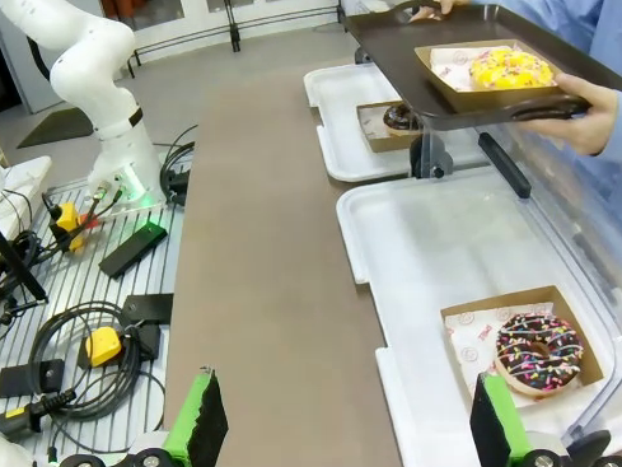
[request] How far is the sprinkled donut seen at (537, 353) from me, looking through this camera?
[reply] about 0.408 metres
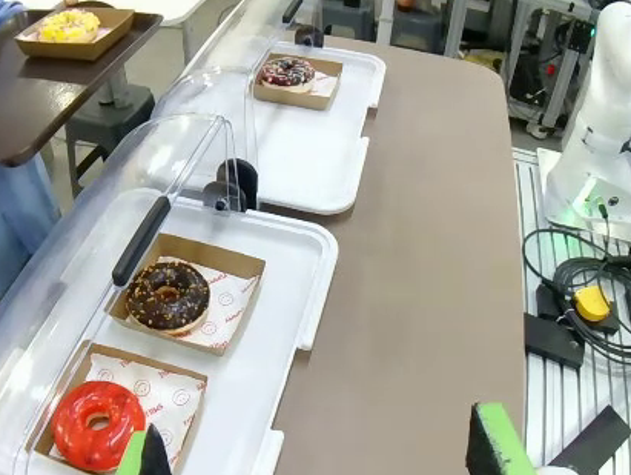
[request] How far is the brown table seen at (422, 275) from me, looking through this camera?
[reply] about 0.687 metres
